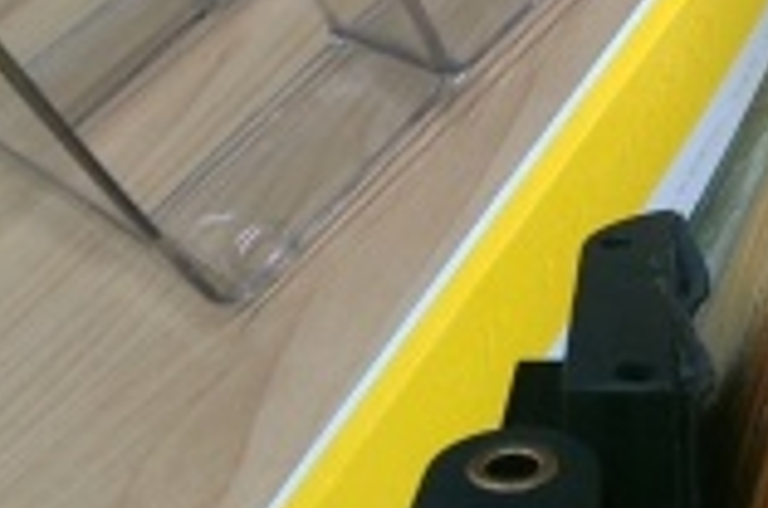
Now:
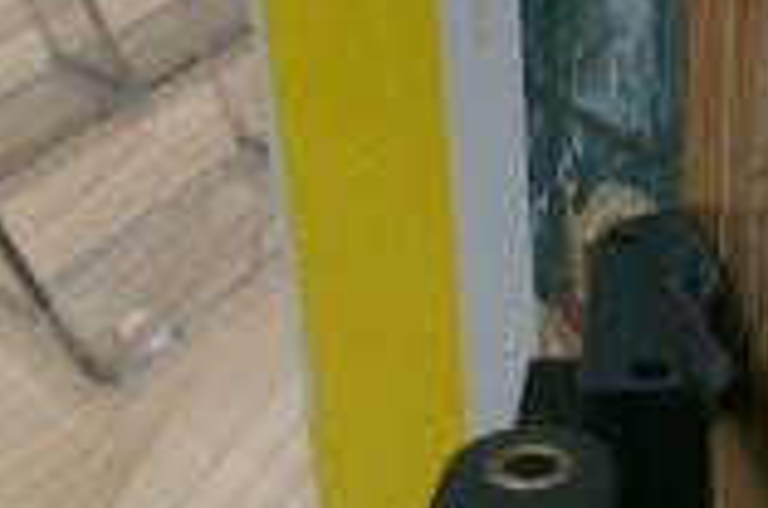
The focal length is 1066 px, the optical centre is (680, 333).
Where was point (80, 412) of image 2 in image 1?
[209, 335]
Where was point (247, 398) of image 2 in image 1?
[366, 311]
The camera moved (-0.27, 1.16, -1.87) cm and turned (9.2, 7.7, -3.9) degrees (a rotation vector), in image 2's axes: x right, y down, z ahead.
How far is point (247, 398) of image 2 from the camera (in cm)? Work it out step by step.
Match in image 1: (366, 311)
Lens distortion: small
Corrected for the turn = (366, 311) rotated by (-9.2, -7.7, 3.9) degrees = (196, 459)
Shift in y = 459 − 398 = 61 px
Pixels from centre = 459 − 333 = 126 px
Depth = (focal length × move down − pixels from centre × move ahead) ÷ shift = (1066 × 1.16 − 126 × (-1.87)) ÷ 61 = (1236.56 − (-235.62)) ÷ 61 = 1472.18 ÷ 61 = 24.1 cm
